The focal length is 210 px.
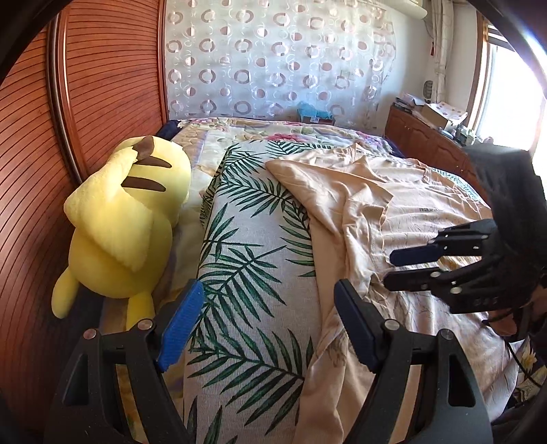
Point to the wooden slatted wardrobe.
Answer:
[103, 85]

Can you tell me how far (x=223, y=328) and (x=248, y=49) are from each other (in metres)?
2.009

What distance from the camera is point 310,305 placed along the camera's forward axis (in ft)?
0.526

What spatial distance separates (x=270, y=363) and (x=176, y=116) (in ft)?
7.074

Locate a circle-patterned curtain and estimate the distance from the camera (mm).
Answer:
[274, 68], 1471 mm

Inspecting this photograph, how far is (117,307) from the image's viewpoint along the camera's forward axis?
321mm

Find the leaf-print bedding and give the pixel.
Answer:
(246, 260)

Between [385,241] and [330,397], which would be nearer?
[330,397]

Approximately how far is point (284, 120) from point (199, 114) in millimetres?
820

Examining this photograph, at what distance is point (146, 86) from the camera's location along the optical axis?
0.646m

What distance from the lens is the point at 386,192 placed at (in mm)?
261

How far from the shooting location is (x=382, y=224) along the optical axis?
0.754 ft

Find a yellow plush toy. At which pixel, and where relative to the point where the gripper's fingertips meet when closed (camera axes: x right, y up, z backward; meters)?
(120, 219), offset (-0.222, 0.051, -0.130)

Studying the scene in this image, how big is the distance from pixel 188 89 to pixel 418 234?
2050 millimetres

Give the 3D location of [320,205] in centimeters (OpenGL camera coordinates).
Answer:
(5.8, 2.7, -23.0)

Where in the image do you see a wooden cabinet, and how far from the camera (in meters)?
[427,137], 1.319 meters

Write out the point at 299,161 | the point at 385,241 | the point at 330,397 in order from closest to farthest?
1. the point at 330,397
2. the point at 385,241
3. the point at 299,161

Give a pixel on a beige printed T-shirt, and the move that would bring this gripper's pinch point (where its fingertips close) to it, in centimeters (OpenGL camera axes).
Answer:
[375, 212], offset (12.9, 5.6, -9.8)

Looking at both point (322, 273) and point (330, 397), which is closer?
point (330, 397)

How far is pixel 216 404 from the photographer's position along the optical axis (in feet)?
0.325

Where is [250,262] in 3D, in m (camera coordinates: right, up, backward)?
(-0.016, -0.028, -0.184)

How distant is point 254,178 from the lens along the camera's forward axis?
278 mm

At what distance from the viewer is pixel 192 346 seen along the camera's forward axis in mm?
128
